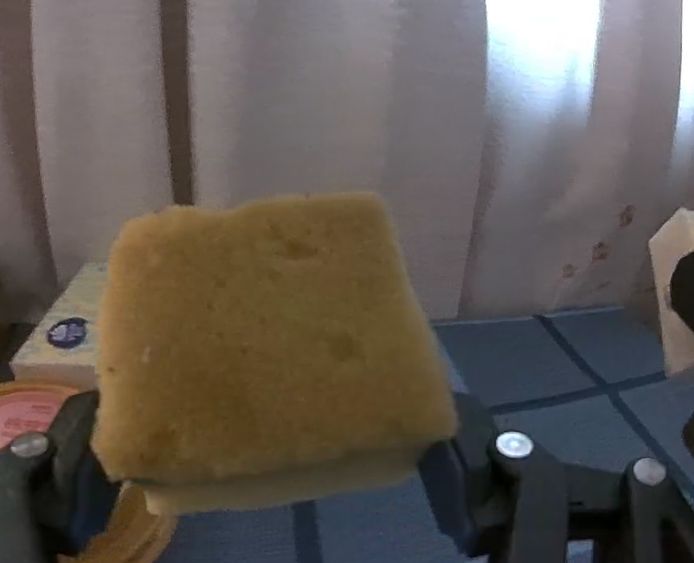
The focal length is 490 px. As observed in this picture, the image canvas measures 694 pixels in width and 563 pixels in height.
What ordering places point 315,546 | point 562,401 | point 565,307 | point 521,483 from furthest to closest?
point 565,307 > point 562,401 > point 315,546 > point 521,483

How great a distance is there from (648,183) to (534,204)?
0.113m

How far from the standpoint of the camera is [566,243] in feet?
1.201

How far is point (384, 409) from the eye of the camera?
78 millimetres

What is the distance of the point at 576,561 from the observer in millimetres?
177

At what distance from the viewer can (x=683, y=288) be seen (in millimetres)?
116

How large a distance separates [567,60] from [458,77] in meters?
0.093

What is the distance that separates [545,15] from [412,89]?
0.384ft

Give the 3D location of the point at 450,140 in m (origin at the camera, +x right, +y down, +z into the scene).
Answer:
(0.069, -0.089, 0.305)

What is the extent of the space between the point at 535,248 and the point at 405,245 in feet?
0.365

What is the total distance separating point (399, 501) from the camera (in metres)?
0.216

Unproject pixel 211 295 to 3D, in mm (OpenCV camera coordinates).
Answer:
(-24, 3, 86)

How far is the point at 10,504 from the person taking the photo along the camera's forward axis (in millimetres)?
55

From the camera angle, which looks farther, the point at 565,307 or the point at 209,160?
the point at 565,307

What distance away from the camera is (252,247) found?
0.093 m

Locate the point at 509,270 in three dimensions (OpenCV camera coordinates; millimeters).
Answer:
(128, -6, 372)

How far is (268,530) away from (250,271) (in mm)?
153

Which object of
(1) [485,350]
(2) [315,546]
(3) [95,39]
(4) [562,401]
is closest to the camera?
(2) [315,546]

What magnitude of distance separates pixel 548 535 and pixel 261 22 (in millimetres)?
281

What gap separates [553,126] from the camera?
1.051 feet

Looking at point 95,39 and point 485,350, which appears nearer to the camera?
point 95,39

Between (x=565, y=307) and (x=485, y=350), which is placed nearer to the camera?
(x=485, y=350)

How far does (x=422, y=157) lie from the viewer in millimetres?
309
